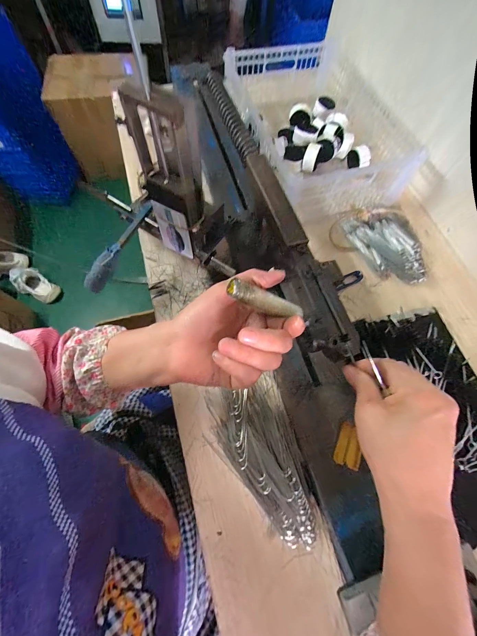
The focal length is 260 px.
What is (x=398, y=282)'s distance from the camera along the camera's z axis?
48.4 centimetres

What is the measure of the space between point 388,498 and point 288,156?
600mm

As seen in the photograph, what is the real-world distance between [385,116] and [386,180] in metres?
0.147

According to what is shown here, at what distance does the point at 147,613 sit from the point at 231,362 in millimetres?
190

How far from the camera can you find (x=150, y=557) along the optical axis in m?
0.220

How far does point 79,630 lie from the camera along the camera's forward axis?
14.7 cm

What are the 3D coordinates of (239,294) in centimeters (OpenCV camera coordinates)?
(0.1, -2.0, 21.8)

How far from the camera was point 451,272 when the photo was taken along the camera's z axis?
1.662ft

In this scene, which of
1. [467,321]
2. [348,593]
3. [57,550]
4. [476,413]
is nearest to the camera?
[57,550]

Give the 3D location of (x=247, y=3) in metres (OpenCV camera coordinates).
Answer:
(0.057, -1.885, 1.545)

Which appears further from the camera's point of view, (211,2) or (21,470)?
(211,2)

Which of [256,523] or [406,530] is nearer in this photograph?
[406,530]

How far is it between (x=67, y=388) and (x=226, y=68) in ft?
2.292

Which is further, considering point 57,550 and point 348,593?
point 348,593

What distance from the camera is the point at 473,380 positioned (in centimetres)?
38.4

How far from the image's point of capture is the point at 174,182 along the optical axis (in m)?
0.310

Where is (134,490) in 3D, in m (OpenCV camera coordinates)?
(-0.106, 0.174, 0.260)

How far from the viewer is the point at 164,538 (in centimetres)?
24.3

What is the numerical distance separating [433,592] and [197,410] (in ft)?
0.972

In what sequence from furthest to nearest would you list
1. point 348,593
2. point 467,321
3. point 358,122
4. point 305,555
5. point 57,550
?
point 358,122, point 467,321, point 305,555, point 348,593, point 57,550

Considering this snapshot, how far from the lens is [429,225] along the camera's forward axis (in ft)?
1.744

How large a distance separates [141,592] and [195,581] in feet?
0.596

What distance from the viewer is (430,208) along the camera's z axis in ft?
1.717
